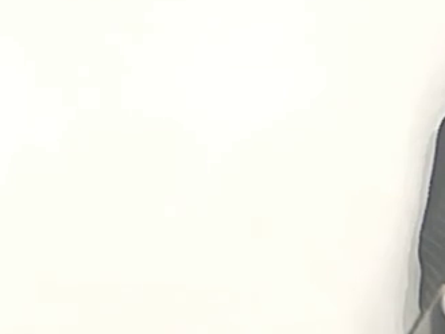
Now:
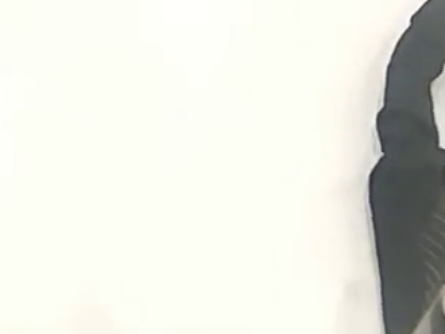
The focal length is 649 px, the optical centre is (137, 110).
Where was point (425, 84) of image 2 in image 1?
out of view
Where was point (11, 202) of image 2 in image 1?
[97, 59]
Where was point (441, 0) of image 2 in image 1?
out of view
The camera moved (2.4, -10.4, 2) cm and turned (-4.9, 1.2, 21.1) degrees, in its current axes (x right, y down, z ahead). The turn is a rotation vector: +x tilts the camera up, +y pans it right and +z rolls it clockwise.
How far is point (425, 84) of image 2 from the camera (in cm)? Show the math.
Match in image 1: out of view, so can't triangulate
Depth by eye ≈ 30.1 cm
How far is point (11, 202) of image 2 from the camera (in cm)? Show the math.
Match in image 1: (97, 59)
Lens distortion: small
Without the rotation = (97, 59) rotated by (4.9, -1.2, -21.1) degrees = (57, 24)
Shift in y = 24 − 202 = -178 px
Pixels from centre = 24 − 110 = -86 px
Depth = (focal length × move down − pixels from centre × move ahead) / shift = (649 × (-10.4) − (-86) × 2) / (-178) = (-6749.6 − (-172)) / (-178) = -6577.6 / (-178) = 37.0 cm
